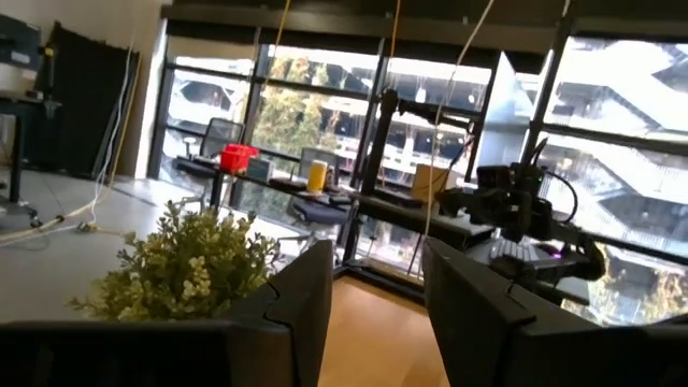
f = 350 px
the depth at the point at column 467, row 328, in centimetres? 7.5 centimetres
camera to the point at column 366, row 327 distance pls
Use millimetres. 650 millimetres
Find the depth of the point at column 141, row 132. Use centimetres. 390.4 centimetres
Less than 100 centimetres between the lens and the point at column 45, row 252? no
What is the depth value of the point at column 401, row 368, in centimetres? 54.9 centimetres
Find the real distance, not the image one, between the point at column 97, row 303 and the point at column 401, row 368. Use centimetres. 43.4 centimetres
